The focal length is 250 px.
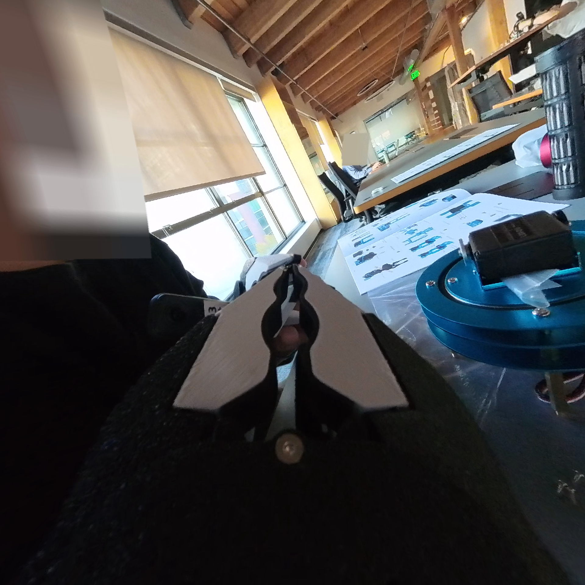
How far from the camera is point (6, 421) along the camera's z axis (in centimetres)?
19.2

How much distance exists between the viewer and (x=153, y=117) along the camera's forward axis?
6.789 ft

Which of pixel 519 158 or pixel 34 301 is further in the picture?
pixel 519 158

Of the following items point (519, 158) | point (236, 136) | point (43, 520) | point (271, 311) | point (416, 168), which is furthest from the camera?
point (236, 136)

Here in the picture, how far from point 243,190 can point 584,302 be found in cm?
378.4

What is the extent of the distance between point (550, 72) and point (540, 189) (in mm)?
169

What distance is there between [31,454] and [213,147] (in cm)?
310.9

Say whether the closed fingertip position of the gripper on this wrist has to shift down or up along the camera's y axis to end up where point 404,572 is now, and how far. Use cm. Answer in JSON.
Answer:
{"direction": "down", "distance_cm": 5.8}

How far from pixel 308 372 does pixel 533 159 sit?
666 millimetres

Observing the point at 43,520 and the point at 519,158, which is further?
the point at 519,158

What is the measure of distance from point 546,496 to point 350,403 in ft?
0.463

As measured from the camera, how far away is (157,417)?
0.200 ft

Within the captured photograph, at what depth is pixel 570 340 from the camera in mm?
113

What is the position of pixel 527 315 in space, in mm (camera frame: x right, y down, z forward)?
(119, 12, 124)

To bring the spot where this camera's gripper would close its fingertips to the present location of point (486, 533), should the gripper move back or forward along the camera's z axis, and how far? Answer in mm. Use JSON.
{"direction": "back", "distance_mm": 112}

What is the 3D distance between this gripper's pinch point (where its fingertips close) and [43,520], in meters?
0.274

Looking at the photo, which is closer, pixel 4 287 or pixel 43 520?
pixel 43 520

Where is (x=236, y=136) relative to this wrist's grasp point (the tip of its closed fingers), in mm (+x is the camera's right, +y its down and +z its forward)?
(-737, -2056, 3102)

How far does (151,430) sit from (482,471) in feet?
0.242

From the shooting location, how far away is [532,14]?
2.873 meters

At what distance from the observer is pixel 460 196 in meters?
0.516

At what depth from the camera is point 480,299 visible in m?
0.148

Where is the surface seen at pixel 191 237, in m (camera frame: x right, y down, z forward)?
(-0.978, -0.531, 2.370)

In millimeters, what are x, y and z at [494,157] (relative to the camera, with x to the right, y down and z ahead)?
(751, -504, 913)

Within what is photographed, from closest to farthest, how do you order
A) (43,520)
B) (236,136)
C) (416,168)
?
(43,520), (416,168), (236,136)

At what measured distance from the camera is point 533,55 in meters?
2.738

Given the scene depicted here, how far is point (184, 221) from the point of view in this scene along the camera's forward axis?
7.545 ft
